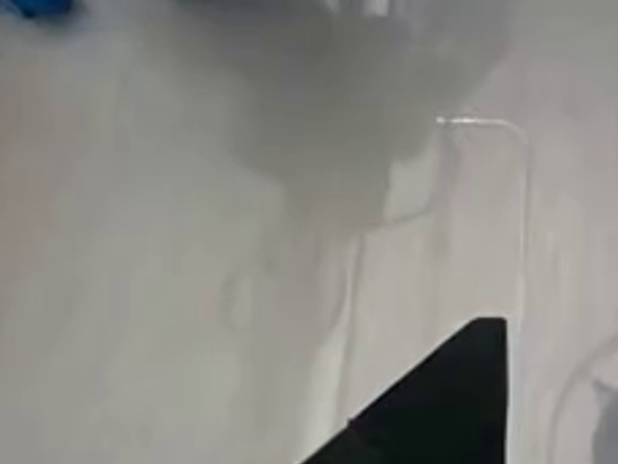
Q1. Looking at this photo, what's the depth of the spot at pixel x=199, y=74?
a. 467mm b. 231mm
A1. a

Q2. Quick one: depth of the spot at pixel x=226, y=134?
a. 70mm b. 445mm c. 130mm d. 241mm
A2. b

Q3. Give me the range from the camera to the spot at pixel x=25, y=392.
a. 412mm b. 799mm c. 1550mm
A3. a

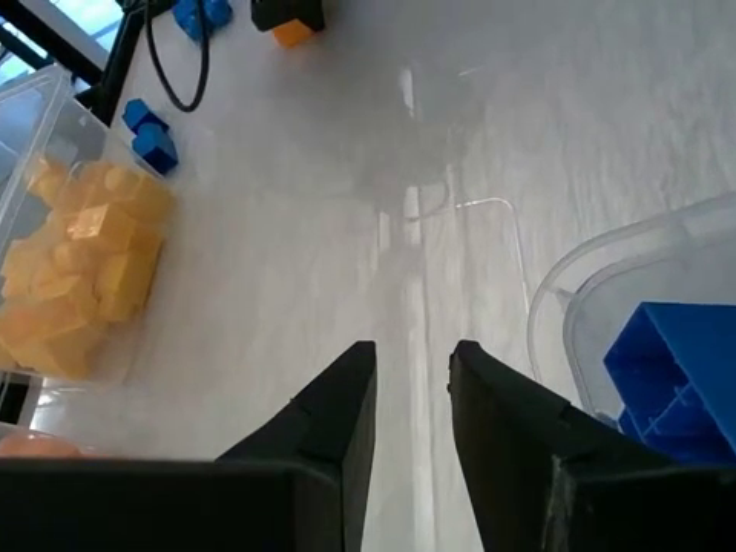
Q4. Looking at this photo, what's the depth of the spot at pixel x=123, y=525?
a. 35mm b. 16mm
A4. a

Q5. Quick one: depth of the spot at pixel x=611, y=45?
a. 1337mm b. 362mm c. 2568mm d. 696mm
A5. b

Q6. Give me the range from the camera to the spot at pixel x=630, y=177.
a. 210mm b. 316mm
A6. b

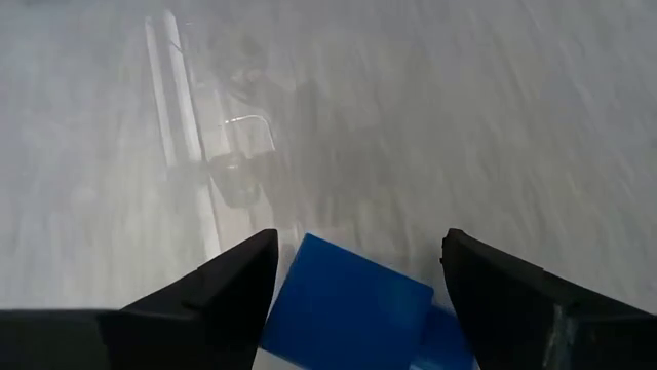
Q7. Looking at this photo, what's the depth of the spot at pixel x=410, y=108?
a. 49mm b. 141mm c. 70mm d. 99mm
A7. b

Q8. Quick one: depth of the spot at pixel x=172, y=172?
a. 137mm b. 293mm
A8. a

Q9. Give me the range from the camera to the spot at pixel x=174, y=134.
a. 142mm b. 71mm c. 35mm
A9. a

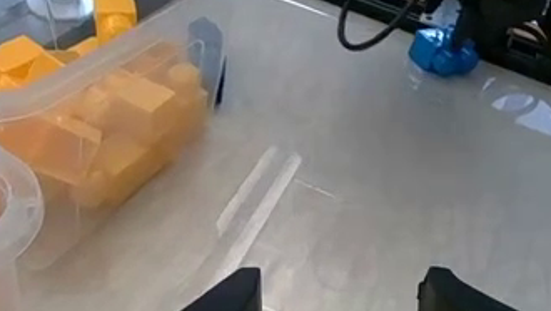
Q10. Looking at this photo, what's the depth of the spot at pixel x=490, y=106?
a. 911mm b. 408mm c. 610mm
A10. c

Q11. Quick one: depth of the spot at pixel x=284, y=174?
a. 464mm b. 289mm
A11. a

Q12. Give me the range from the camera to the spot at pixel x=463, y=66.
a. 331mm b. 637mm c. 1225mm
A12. b

